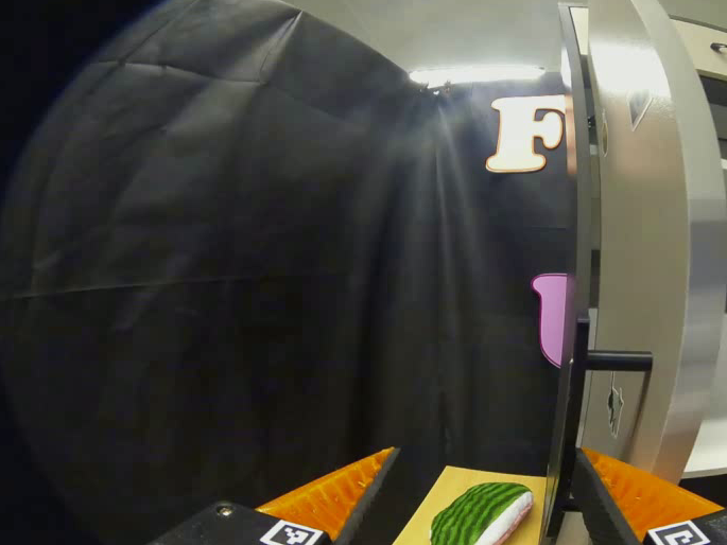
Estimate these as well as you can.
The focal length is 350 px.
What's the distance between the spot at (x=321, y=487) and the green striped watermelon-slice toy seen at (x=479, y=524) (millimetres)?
approx. 468 millimetres

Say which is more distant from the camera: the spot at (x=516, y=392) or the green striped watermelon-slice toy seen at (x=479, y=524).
the spot at (x=516, y=392)

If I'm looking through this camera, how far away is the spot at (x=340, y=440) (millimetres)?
approx. 691 millimetres

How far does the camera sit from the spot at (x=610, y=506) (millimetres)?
approx. 59 millimetres

